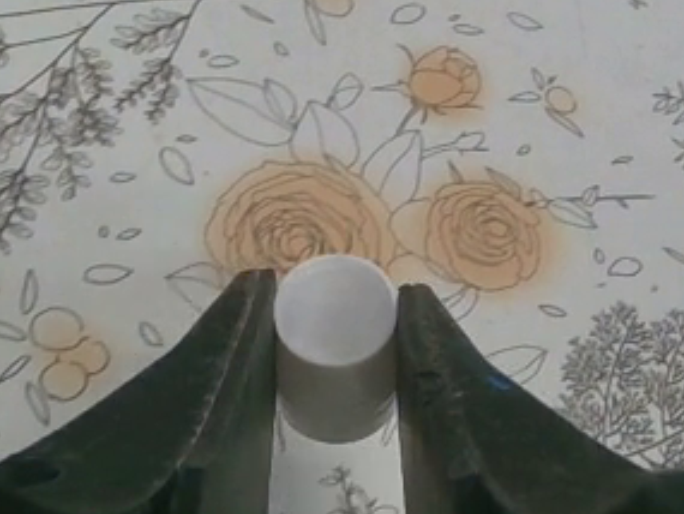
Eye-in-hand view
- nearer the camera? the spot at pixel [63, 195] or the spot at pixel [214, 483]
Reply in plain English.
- The spot at pixel [214, 483], by the look of it.
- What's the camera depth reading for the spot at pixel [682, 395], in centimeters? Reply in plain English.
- It's roughly 20.2 cm from the lens.
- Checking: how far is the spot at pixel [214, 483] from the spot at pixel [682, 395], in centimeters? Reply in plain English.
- Close to 14.7 cm.
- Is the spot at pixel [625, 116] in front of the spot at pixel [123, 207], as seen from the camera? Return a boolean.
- False
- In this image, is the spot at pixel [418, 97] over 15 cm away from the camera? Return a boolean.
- True
